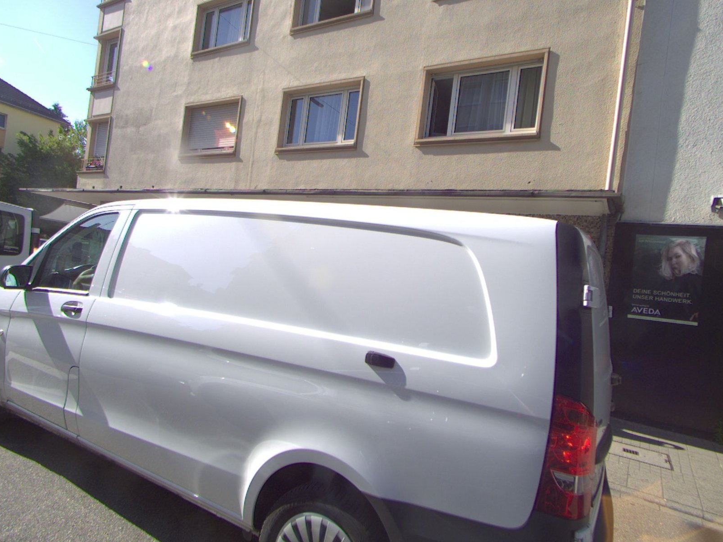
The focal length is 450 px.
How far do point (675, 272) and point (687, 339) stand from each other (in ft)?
3.04

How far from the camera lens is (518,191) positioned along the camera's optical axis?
6442mm

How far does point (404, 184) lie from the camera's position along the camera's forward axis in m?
8.74

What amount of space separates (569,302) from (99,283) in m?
2.74

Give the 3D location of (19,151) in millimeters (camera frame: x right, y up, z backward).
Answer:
(-30214, 10139, -40490)

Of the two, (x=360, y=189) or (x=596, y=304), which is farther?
(x=360, y=189)

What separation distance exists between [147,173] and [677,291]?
13.4 meters

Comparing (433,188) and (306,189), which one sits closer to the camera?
(433,188)

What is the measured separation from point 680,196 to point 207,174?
10428mm

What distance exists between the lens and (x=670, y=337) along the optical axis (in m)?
6.05

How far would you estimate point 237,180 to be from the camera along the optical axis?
37.2ft

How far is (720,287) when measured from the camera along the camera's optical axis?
5.90 metres

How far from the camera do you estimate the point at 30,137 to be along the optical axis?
36347 millimetres

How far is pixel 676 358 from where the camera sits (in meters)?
6.04

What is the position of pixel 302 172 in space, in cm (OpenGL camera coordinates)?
(-132, 214, -1017)

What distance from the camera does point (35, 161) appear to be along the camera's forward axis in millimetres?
35434

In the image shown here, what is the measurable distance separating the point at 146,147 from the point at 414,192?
9153mm

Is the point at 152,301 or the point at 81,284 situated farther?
the point at 81,284

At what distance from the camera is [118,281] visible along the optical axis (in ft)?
9.17

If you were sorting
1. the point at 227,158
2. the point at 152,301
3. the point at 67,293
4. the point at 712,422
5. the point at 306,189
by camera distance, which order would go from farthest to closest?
the point at 227,158 > the point at 306,189 > the point at 712,422 > the point at 67,293 > the point at 152,301

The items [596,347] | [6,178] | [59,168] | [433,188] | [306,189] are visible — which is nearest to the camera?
[596,347]

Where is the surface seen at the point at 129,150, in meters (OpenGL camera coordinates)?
(-7.16, 3.57, -14.05)

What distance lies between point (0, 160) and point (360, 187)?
39832mm
